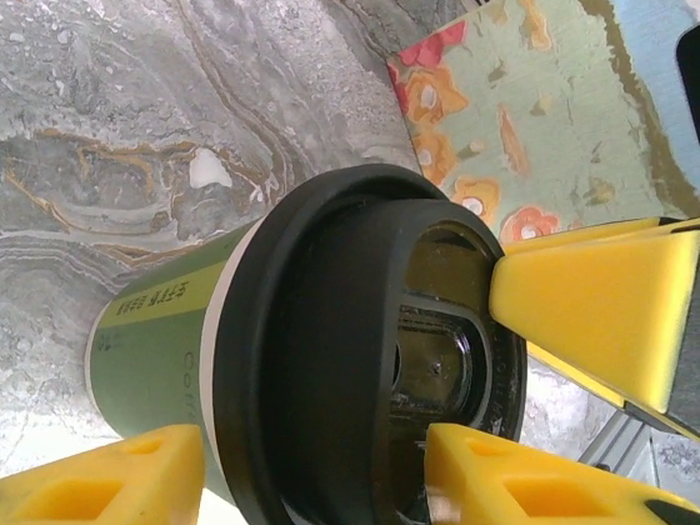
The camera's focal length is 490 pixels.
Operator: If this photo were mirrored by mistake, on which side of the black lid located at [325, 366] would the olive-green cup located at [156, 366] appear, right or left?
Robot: Right
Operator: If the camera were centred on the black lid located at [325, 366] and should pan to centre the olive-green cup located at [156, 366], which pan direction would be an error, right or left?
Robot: Right
